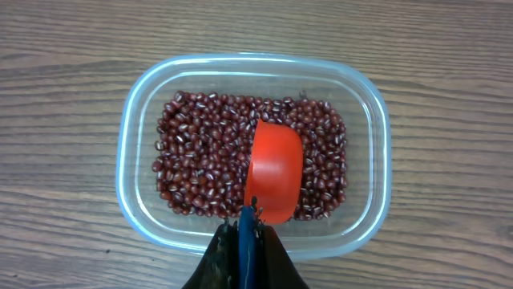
Is the arm lined up on the bowl located at (266,75), give or take 0.03 m?
1: No
2: Yes
Answer: 1
Which side would I find the scoop on relative to my fingers, left or right?
1: left
2: right
Answer: 2
Tell me the distance from the camera to the bowl located at (266,75).
1: 0.081 m
2: 0.040 m
3: 0.330 m
4: 0.163 m
Answer: 4
how far ahead along the gripper direction is the scoop
1: 0.045 m
2: 0.085 m
3: 0.024 m
Answer: 1
